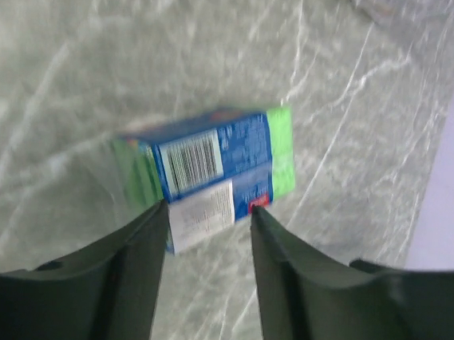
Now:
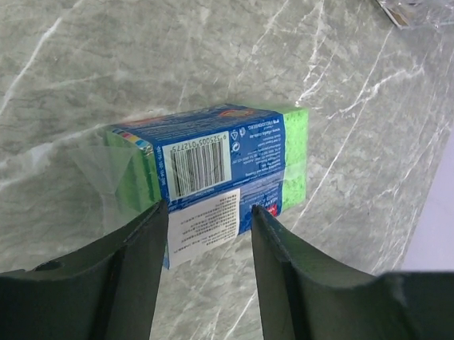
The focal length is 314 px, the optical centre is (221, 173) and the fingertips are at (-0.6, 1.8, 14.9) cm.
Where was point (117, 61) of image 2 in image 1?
[117, 77]
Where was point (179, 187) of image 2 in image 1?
[177, 182]
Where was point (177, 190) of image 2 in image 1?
[176, 185]
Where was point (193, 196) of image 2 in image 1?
[190, 189]
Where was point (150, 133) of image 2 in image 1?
[149, 137]
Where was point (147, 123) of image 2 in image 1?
[147, 128]
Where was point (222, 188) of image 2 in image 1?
[215, 181]
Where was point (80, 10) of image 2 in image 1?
[81, 36]
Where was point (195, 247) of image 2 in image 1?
[196, 233]
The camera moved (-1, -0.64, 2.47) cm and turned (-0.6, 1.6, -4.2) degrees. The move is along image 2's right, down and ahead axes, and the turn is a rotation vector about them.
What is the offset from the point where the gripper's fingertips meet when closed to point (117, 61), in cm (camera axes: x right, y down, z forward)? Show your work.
Match in image 1: (117, 77)
Lens distortion: small
Without the rotation = (117, 77) rotated by (0.6, -1.6, 4.2) degrees = (114, 65)
Shift in y = 65 - 61 = 4 px, too small to triangulate
Depth ≈ 18.7 cm
Right of the camera = (x - centre x) × depth / focal length = (117 - 221) × 18.7 / 314 = -6.2 cm
Down from the camera = (y - centre y) × depth / focal length = (61 - 173) × 18.7 / 314 = -6.7 cm
From the fingertips = (right, down, depth) - fingertips = (-6.2, -6.7, 18.7) - (-0.6, 1.8, 14.9) = (-5.6, -8.5, 3.8) cm
Between the fingers? no
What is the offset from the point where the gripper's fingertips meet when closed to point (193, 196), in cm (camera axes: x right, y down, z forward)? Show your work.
Match in image 1: (190, 189)
Lens distortion: small
Without the rotation = (190, 189) rotated by (0.6, -1.6, 4.2) degrees = (180, 183)
Shift in x = 180 - 193 = -13 px
Pixels from centre = 180 - 221 = -41 px
Depth = (focal length × move right - pixels from centre × move ahead) / shift = (314 × (-1) - (-41) × 2.47) / (-13) = (-314 - (-101.27)) / (-13) = -212.73 / (-13) = 16.4 cm
Right of the camera = (x - centre x) × depth / focal length = (193 - 221) × 16.4 / 314 = -1.5 cm
Down from the camera = (y - centre y) × depth / focal length = (196 - 173) × 16.4 / 314 = 1.2 cm
From the fingertips = (right, down, depth) - fingertips = (-1.5, 1.2, 16.4) - (-0.6, 1.8, 14.9) = (-0.9, -0.6, 1.5) cm
Between the fingers? maybe
